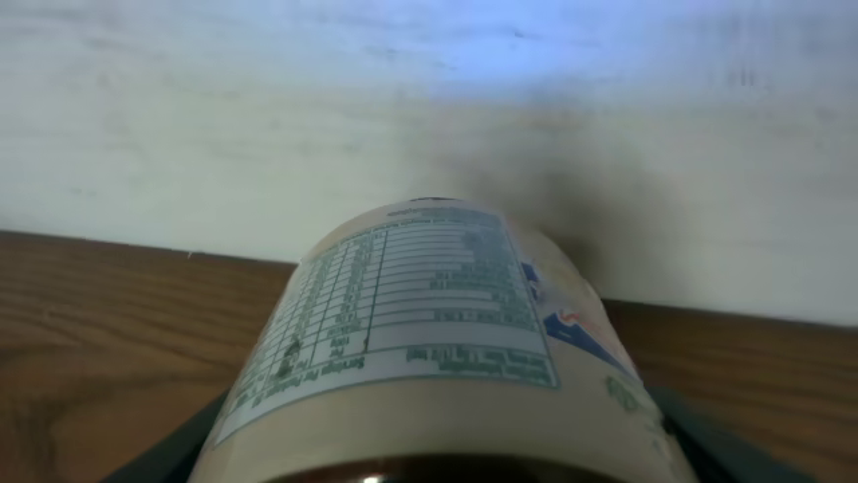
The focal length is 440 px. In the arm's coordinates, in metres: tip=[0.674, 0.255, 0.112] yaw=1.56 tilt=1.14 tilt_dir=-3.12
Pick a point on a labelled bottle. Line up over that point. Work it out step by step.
Labelled bottle: pixel (429, 322)
Where the gripper would land: (424, 399)
Gap right in the image ≈ 0.003 m
Gap up in the image ≈ -0.003 m
Image right, in the arm's axes = (cos(yaw), sin(yaw)) = (cos(1.56), sin(1.56)) = (0.011, 1.000)
Image up, in the arm's axes = (-sin(yaw), cos(yaw)) = (-1.000, 0.011)
Move = gap right × image right + gap up × image up = 0.003 × (0.011, 1.000) + (-0.003) × (-1.000, 0.011) = (0.003, 0.003) m
Target = tip + move = (0.674, 0.255) + (0.003, 0.003) = (0.677, 0.258) m
Distance to move = √(0.003² + 0.003²) = 0.004 m
Lined up already (within 0.02 m)? 0.004 < 0.02, so yes
